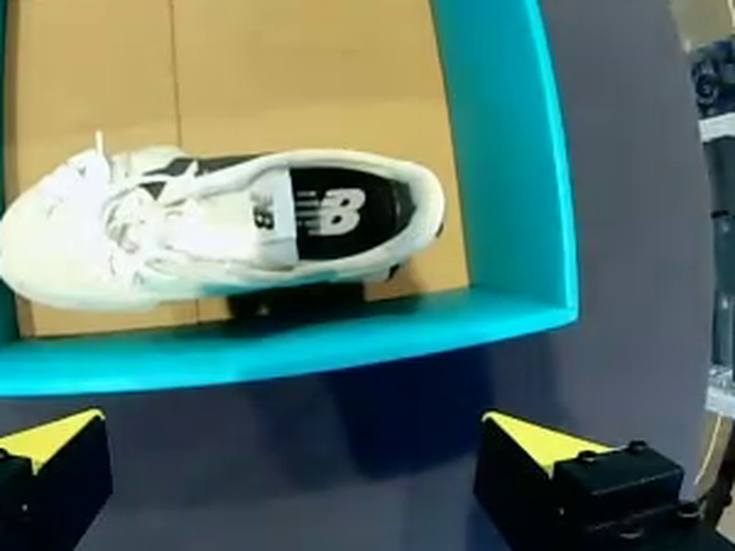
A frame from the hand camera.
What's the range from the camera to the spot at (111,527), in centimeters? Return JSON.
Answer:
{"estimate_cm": 35.9}
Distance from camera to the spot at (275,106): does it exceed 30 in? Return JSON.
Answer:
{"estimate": false}
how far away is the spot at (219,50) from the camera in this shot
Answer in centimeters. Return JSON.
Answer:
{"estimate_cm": 35.1}
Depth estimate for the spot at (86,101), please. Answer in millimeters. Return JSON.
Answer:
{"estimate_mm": 329}
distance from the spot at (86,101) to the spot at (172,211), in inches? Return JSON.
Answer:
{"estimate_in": 5.9}
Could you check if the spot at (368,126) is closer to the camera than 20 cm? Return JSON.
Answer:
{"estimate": false}
